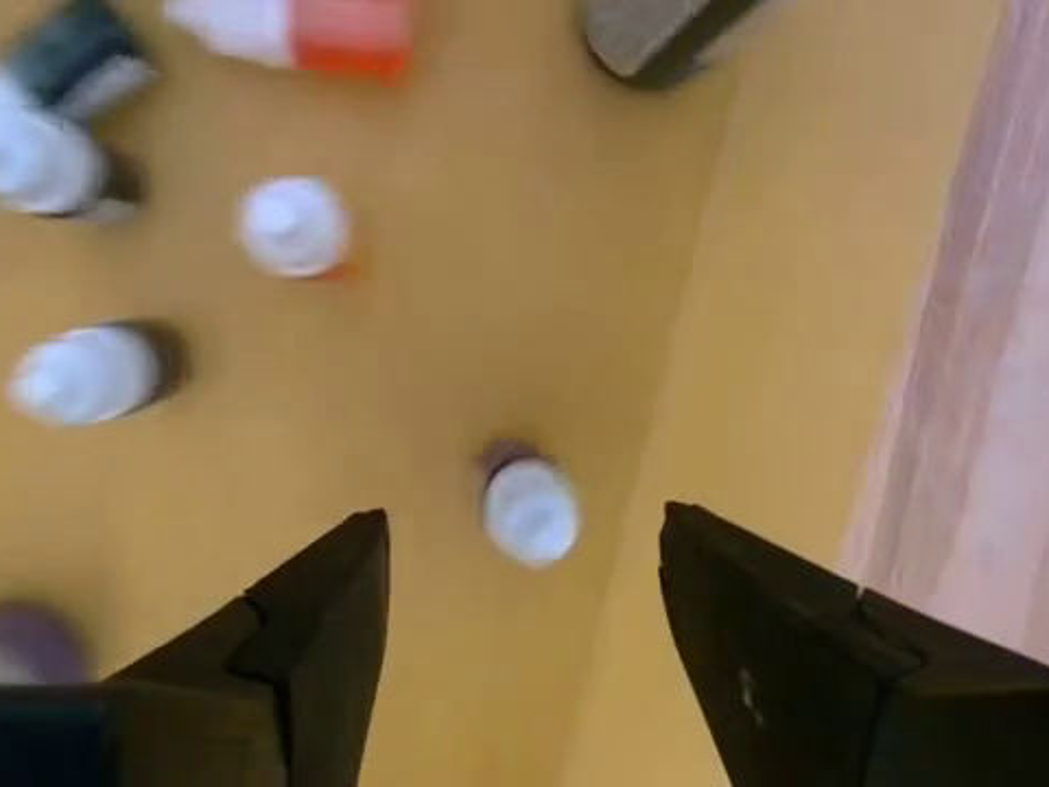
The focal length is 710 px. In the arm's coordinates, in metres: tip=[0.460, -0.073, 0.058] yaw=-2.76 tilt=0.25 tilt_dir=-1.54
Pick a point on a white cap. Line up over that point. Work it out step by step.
White cap: pixel (529, 508)
Going straight down, the gripper lands at: (486, 469)
Offset right in the picture: about 0.007 m
Offset up in the picture: about -0.005 m
Picture right, in the arm's axes = (cos(yaw), sin(yaw)) = (cos(-2.76), sin(-2.76)) = (-0.928, -0.372)
Picture up, in the arm's axes = (-sin(yaw), cos(yaw)) = (0.372, -0.928)
Move = offset right * picture right + offset up * picture up = 0.007 * (-0.928, -0.372) + (-0.005) * (0.372, -0.928) = (-0.008, 0.002) m
Goal = tip + move = (0.460, -0.073) + (-0.008, 0.002) = (0.452, -0.071) m
Distance to move = sqrt((-0.008)^2 + 0.002^2) = 0.008 m
Lined up to begin with (within 0.02 m)? 0.008 < 0.02, so yes
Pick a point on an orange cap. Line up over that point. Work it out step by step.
Orange cap: pixel (296, 33)
Going straight down, the gripper lands at: (486, 469)
Offset right in the picture: about -0.037 m
Offset up in the picture: about 0.087 m
Picture right, in the arm's axes = (cos(yaw), sin(yaw)) = (cos(-2.76), sin(-2.76)) = (-0.928, -0.372)
Picture up, in the arm's axes = (-sin(yaw), cos(yaw)) = (0.372, -0.928)
Move = offset right * picture right + offset up * picture up = -0.037 * (-0.928, -0.372) + 0.087 * (0.372, -0.928) = (0.067, -0.067) m
Goal = tip + move = (0.460, -0.073) + (0.067, -0.067) = (0.527, -0.140) m
Distance to move = sqrt(0.067^2 + (-0.067)^2) = 0.095 m
Lined up to begin with (within 0.02 m)? 0.095 >= 0.02, so no
